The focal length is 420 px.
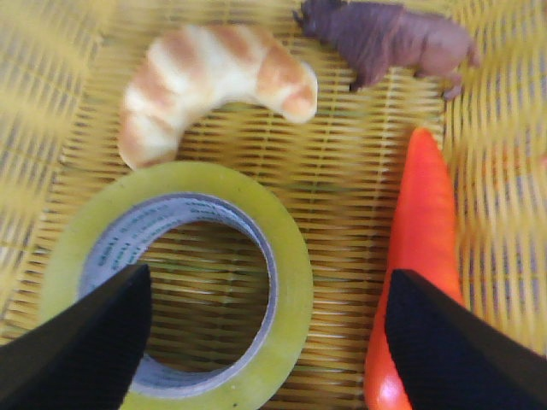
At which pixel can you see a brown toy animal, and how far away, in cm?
[385, 38], 21.4 cm

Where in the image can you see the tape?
[290,257]

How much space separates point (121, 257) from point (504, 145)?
7.59 inches

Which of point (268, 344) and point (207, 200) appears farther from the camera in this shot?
point (207, 200)

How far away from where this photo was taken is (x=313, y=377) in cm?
20.8

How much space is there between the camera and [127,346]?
0.094m

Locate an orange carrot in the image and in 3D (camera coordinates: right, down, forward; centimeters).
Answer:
(423,222), at (7.3, 1.3, 20.3)

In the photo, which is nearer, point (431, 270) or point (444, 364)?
point (444, 364)

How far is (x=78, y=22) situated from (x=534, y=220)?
10.47 inches

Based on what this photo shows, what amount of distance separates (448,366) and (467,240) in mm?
148

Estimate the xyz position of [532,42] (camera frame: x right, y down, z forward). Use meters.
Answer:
(0.127, -0.074, 0.206)

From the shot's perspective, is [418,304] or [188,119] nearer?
[418,304]

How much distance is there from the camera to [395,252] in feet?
0.673

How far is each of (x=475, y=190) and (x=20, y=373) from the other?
0.207m

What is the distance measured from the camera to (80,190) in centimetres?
24.2

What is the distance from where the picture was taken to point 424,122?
24.7 cm

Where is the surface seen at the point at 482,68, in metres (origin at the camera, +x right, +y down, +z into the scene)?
(0.114, -0.068, 0.230)

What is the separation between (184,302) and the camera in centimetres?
22.5

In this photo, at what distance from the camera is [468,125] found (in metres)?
0.228

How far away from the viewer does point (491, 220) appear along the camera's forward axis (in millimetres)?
202
